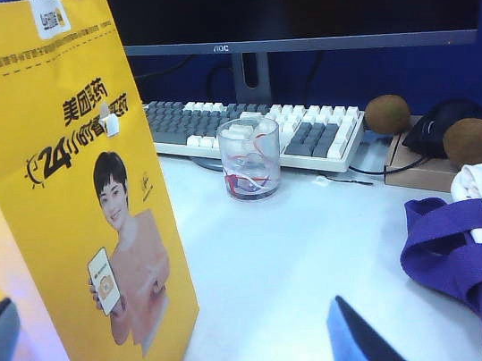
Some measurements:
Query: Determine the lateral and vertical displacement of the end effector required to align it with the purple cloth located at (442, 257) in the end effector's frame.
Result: Right: 0.204 meters; down: 0.185 meters.
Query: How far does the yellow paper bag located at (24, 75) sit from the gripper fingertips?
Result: 0.130 meters.
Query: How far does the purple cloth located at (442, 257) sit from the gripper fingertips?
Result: 0.335 meters.
